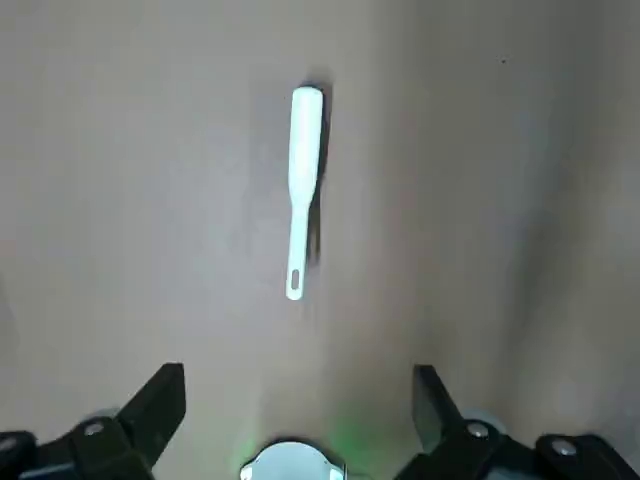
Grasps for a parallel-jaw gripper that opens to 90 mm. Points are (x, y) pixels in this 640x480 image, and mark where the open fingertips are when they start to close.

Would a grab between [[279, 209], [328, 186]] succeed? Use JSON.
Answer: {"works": true}

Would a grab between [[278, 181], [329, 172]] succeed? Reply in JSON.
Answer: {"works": true}

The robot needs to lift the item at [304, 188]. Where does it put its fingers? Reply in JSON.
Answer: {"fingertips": [[283, 189], [321, 192]]}

